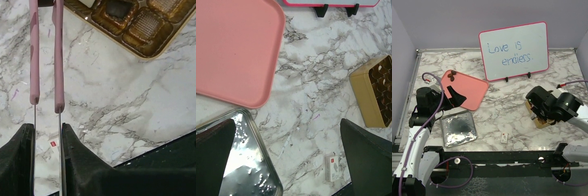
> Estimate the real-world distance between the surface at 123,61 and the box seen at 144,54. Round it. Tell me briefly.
Best guess: 5 cm.
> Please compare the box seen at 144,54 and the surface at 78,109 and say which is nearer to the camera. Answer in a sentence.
The box seen at 144,54 is the nearer one.
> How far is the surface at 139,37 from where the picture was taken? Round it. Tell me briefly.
Maybe 31 cm.
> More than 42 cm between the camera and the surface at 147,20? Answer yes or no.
no
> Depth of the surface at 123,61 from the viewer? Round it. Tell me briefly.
Estimated at 33 cm.
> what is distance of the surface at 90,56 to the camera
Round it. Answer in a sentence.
The depth is 33 cm.
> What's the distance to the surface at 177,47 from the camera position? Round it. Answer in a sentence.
The surface at 177,47 sits about 31 cm away.
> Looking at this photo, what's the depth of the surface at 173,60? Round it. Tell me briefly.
Depth: 32 cm.
